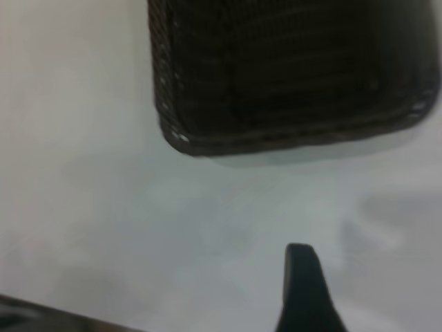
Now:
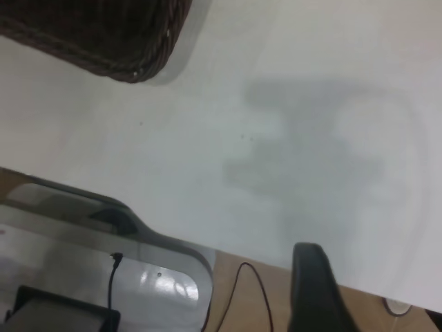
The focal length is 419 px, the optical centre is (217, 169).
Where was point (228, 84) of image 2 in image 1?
[306, 194]
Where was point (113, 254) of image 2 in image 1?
out of view
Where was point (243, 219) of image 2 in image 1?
out of view
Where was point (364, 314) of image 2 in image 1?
out of view
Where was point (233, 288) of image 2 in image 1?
out of view
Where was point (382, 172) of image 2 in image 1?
out of view
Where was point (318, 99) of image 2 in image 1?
[419, 197]
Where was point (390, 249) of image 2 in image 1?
out of view
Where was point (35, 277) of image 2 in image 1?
out of view
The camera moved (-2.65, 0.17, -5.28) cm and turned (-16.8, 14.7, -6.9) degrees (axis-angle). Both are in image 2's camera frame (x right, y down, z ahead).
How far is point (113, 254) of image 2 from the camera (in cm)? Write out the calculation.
Match in image 1: out of view, so can't triangulate
Depth by eye ~ 78.6 cm
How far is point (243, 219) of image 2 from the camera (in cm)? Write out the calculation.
Match in image 1: out of view, so can't triangulate
Depth by eye ~ 45.3 cm
